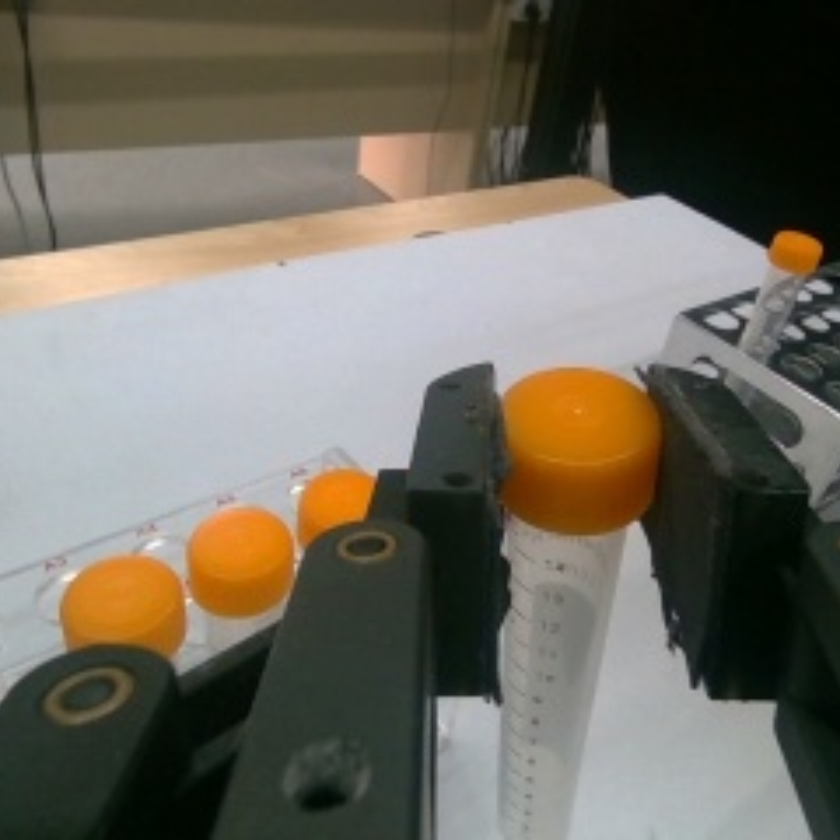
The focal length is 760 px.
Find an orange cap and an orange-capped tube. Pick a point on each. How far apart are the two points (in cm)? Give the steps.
Orange cap: at (243, 537), depth ≈ 15.4 cm
Orange-capped tube: at (124, 593), depth ≈ 13.9 cm
Difference in the image plane ≈ 1.9 cm
Depth difference = 15.4 − 13.9 = 1.5 cm
Straight-line distance = √(difference in the image plane² + depth difference²) = √(1.9² + 1.5²) = 2.4 cm
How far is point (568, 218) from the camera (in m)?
0.640
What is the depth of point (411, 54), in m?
1.704
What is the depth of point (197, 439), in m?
0.353
